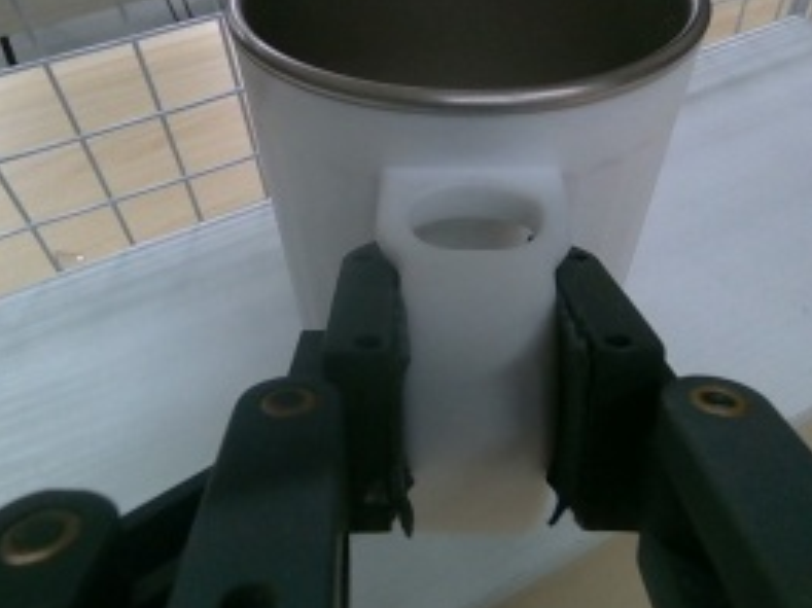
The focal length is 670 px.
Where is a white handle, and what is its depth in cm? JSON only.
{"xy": [470, 223], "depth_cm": 10.2}
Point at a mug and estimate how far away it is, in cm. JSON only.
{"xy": [467, 41], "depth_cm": 18.8}
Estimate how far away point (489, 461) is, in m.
0.084
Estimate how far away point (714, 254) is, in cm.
20.9
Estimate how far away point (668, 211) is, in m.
0.224
